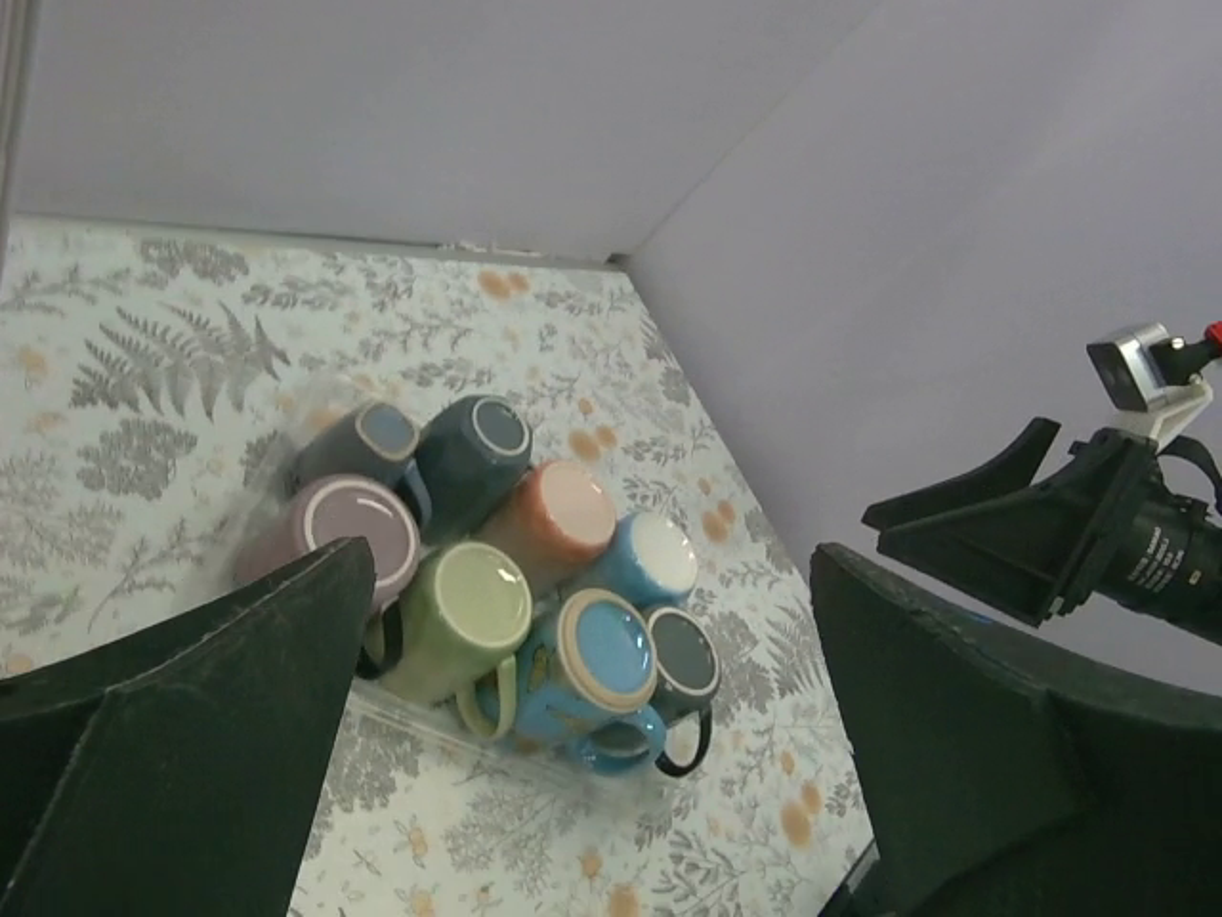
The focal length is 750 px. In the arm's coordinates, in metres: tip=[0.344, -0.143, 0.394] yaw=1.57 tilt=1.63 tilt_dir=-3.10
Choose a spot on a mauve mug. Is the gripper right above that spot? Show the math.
Mauve mug: pixel (333, 507)
Going straight down, the gripper lands at: (141, 915)
Offset right in the picture ≈ 0.006 m
Offset up in the picture ≈ 0.197 m
Picture right, in the arm's axes = (cos(yaw), sin(yaw)) = (cos(1.57), sin(1.57)) = (0.001, 1.000)
Picture up, in the arm's axes = (-sin(yaw), cos(yaw)) = (-1.000, 0.001)
Move = offset right × picture right + offset up × picture up = 0.006 × (0.001, 1.000) + 0.197 × (-1.000, 0.001) = (-0.197, 0.006) m
New position = tip + move = (0.344, -0.143) + (-0.197, 0.006) = (0.147, -0.137) m
Length of the move = √((-0.197)² + 0.006²) = 0.197 m
Lined up (within 0.02 m)? 0.197 ≥ 0.02, so no
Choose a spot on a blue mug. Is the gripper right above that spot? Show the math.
Blue mug: pixel (646, 564)
Going straight down, the gripper lands at: (141, 915)
Offset right in the picture ≈ 0.245 m
Offset up in the picture ≈ 0.260 m
Picture right, in the arm's axes = (cos(yaw), sin(yaw)) = (cos(1.57), sin(1.57)) = (0.001, 1.000)
Picture up, in the arm's axes = (-sin(yaw), cos(yaw)) = (-1.000, 0.001)
Move = offset right × picture right + offset up × picture up = 0.245 × (0.001, 1.000) + 0.260 × (-1.000, 0.001) = (-0.260, 0.245) m
New position = tip + move = (0.344, -0.143) + (-0.260, 0.245) = (0.084, 0.102) m
Length of the move = √((-0.260)² + 0.245²) = 0.357 m
Lined up (within 0.02 m)? 0.357 ≥ 0.02, so no
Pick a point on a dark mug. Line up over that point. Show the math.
Dark mug: pixel (690, 669)
Going straight down, the gripper lands at: (141, 915)
Offset right in the picture ≈ 0.287 m
Offset up in the picture ≈ 0.185 m
Picture right, in the arm's axes = (cos(yaw), sin(yaw)) = (cos(1.57), sin(1.57)) = (0.001, 1.000)
Picture up, in the arm's axes = (-sin(yaw), cos(yaw)) = (-1.000, 0.001)
Move = offset right × picture right + offset up × picture up = 0.287 × (0.001, 1.000) + 0.185 × (-1.000, 0.001) = (-0.185, 0.287) m
New position = tip + move = (0.344, -0.143) + (-0.185, 0.287) = (0.159, 0.144) m
Length of the move = √((-0.185)² + 0.287²) = 0.341 m
Lined up already (within 0.02 m)? 0.341 ≥ 0.02, so no
